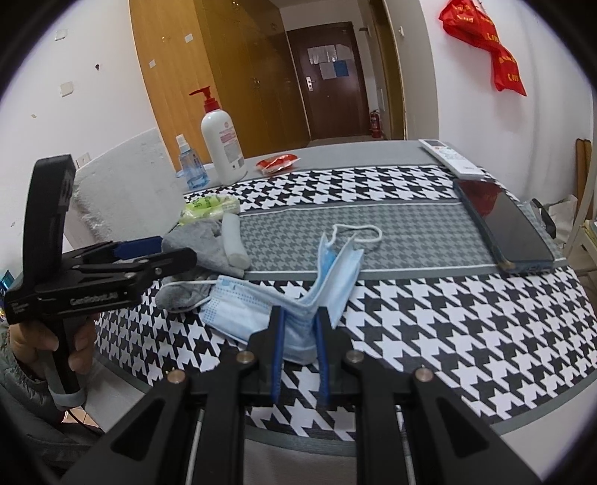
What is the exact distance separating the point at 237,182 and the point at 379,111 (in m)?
3.508

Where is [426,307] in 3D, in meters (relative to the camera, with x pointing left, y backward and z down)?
(-0.089, -0.140, 0.037)

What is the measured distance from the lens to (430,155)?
347 millimetres

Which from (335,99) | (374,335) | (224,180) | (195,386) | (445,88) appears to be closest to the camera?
(195,386)

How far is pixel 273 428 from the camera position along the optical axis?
0.331ft

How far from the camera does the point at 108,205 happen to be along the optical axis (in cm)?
20.7

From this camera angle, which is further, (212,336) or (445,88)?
(445,88)

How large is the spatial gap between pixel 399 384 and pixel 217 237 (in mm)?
216

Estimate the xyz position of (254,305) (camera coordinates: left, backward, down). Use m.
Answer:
(0.030, -0.147, 0.034)

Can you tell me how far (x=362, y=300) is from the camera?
15.8 centimetres

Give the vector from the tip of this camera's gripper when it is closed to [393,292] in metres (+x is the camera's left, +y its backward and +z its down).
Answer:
(-0.068, -0.027, -0.008)

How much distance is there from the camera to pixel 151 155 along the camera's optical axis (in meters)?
0.266

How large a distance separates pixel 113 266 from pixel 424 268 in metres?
0.231

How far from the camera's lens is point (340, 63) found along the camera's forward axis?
259.3 centimetres

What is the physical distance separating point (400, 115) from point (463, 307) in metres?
2.746

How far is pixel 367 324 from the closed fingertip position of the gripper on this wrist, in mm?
48

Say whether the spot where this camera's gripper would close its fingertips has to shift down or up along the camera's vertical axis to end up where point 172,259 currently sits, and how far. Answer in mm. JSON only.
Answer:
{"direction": "up", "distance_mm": 32}

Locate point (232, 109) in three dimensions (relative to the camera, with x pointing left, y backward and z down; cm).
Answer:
(46.1, -131.3, -100.8)

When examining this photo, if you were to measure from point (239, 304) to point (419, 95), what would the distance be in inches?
65.16

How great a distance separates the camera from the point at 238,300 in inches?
5.97

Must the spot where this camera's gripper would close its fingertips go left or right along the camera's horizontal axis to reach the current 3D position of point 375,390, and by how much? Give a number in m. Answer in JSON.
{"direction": "right", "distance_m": 0.023}

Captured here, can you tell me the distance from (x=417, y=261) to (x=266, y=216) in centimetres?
18.2

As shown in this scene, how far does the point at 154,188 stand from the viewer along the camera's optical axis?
28.0cm

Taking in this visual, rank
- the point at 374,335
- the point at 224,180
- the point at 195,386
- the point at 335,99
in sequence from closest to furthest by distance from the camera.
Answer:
1. the point at 195,386
2. the point at 374,335
3. the point at 224,180
4. the point at 335,99

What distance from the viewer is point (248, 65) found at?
1439mm

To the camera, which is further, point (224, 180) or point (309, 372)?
point (224, 180)

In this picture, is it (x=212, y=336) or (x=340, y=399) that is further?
(x=212, y=336)
